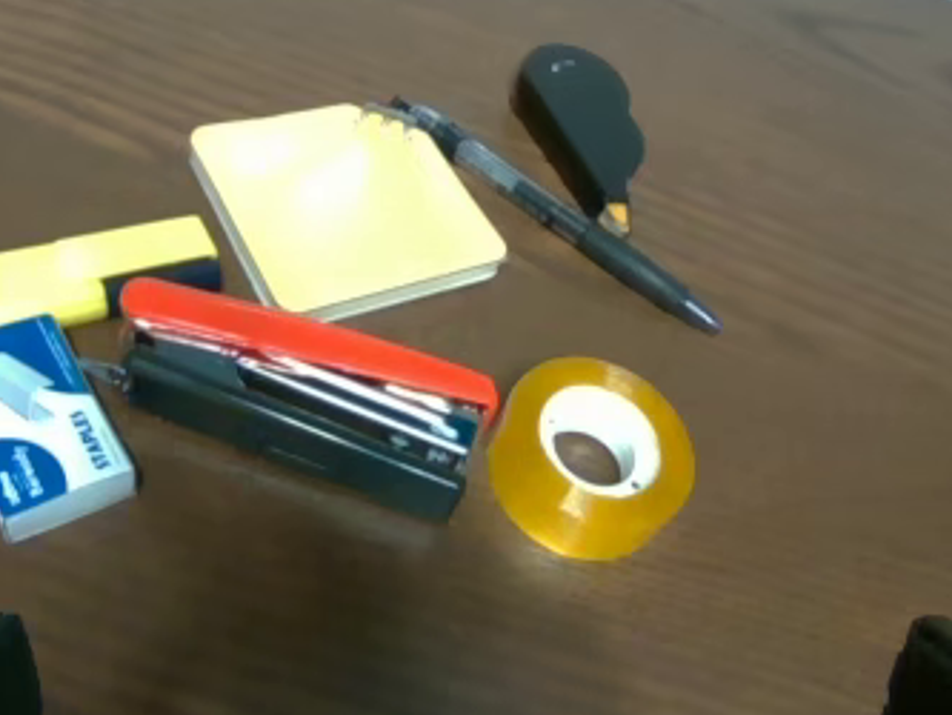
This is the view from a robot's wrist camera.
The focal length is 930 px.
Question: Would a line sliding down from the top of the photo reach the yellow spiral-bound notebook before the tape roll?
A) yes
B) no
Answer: A

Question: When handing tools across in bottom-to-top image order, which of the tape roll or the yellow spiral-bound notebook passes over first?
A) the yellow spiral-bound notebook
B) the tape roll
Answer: B

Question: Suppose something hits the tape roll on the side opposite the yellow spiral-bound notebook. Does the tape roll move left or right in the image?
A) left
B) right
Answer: A

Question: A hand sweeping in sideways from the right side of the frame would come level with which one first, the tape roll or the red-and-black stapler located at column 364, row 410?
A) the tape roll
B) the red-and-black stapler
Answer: A

